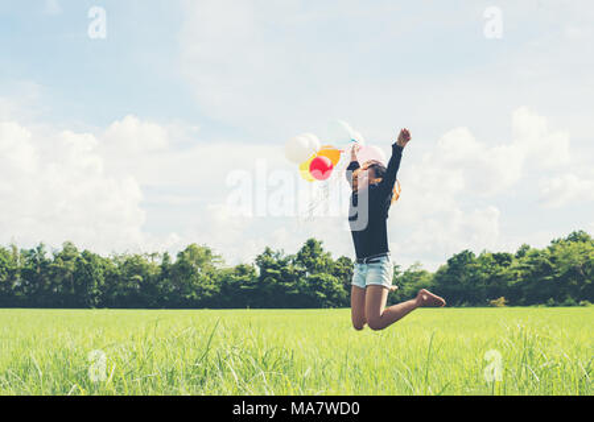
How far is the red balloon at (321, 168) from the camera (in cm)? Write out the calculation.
Opposite edges: (308, 168), (333, 168)
Actual size ~ 28.4 cm
Size in pixels = 333 - 308 = 25 px
Focal length ~ 480 px
Depth = focal length * actual size / size in pixels = 480 * 28.4 / 25 = 545.3 cm
